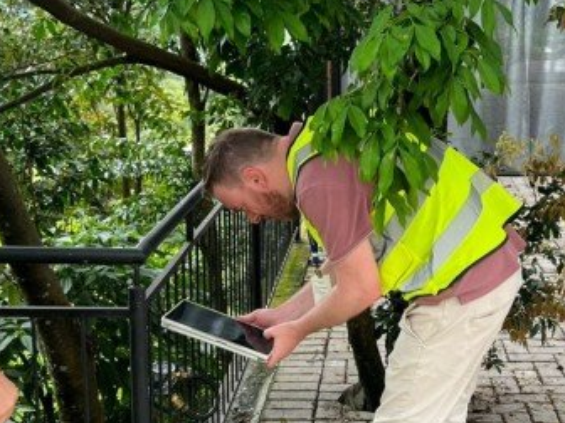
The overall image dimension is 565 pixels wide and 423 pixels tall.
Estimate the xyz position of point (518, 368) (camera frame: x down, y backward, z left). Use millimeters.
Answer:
(892, -5650, -1341)

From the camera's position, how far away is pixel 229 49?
420 centimetres

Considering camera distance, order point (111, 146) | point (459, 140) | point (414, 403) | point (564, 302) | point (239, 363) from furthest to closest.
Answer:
point (459, 140)
point (111, 146)
point (239, 363)
point (564, 302)
point (414, 403)

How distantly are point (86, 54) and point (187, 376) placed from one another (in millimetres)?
2056

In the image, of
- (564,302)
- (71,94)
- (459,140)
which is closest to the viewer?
(564,302)

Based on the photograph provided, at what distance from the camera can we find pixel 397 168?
7.95 feet

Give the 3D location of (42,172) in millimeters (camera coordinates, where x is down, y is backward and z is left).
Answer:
(-273, -7127, 1664)

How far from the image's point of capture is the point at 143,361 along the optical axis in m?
3.06

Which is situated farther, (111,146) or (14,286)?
(111,146)

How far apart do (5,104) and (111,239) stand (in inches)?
54.2

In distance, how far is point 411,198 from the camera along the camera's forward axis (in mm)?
2480

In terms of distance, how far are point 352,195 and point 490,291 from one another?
588 mm

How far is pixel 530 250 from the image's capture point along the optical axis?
15.5 ft

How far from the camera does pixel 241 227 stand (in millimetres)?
5420

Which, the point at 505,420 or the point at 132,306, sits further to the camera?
the point at 505,420

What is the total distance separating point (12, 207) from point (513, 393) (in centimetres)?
277

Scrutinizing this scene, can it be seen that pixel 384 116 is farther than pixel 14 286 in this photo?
No

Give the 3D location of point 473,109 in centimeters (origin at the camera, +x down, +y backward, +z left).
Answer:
(-24, -239, -45)

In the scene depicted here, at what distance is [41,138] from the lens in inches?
271

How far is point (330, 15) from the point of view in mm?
3473

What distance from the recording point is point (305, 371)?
5.68 meters

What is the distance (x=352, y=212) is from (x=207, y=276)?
183cm

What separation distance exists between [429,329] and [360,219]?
476 millimetres
